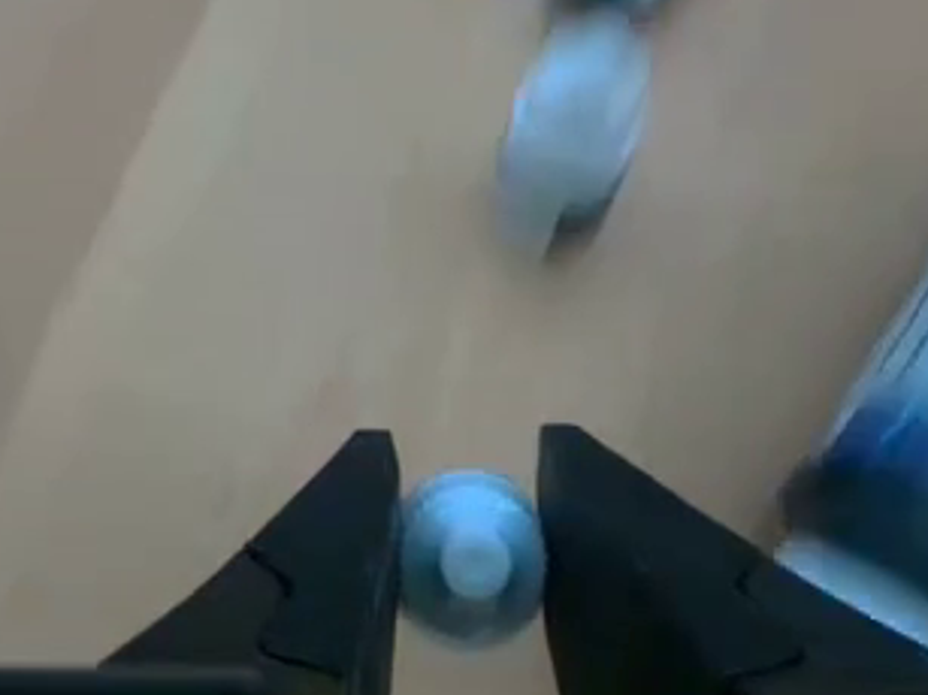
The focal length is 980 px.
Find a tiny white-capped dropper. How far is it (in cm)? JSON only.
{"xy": [464, 560], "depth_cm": 9.2}
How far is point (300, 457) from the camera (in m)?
0.152
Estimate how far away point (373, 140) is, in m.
0.166
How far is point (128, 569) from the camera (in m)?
0.149
